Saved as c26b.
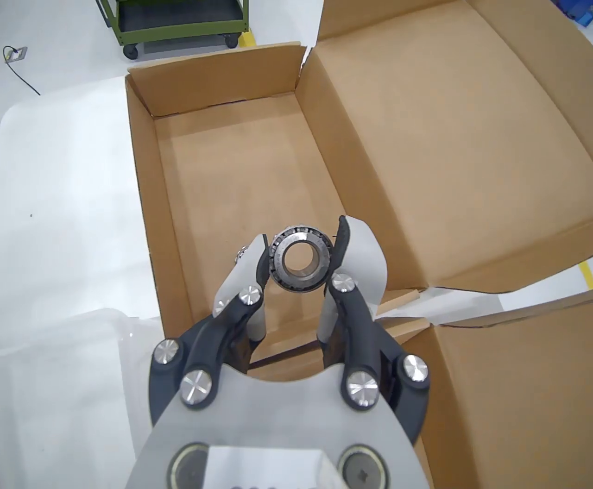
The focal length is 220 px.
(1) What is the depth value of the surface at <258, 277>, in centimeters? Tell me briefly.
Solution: Around 10.0 centimetres.
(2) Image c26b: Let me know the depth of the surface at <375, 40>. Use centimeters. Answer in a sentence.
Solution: The depth is 24.5 centimetres.
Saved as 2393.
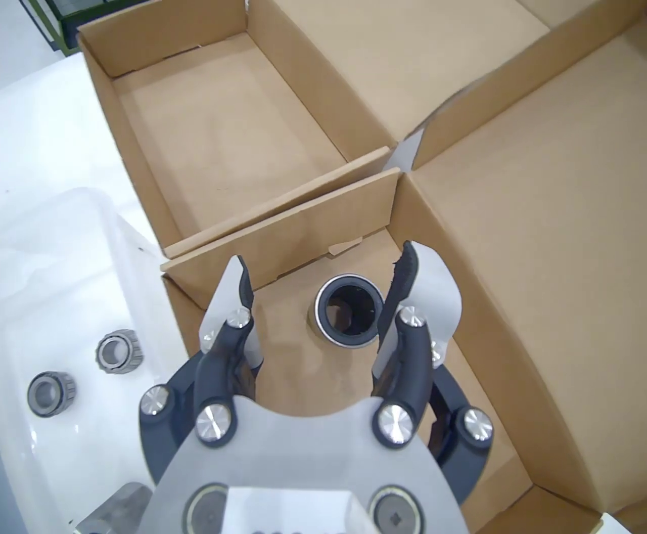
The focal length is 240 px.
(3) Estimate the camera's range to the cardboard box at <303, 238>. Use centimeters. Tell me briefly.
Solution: About 20.6 centimetres from the camera.
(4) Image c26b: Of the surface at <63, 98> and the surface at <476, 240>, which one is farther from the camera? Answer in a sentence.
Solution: The surface at <63, 98> is the farther one.
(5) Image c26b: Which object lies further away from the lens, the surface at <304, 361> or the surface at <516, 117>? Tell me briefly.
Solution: The surface at <516, 117>, by depth.
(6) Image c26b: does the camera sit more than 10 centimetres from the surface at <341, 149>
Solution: yes
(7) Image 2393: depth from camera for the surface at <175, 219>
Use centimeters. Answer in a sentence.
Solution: The surface at <175, 219> sits about 24.5 centimetres away.
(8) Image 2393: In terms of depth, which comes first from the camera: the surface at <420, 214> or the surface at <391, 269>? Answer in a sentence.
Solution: The surface at <420, 214> sits closer.
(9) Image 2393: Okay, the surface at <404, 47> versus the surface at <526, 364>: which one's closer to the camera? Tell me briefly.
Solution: The surface at <526, 364>.
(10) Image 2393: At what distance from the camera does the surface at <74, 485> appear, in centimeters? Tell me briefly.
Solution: Maybe 17.5 centimetres.
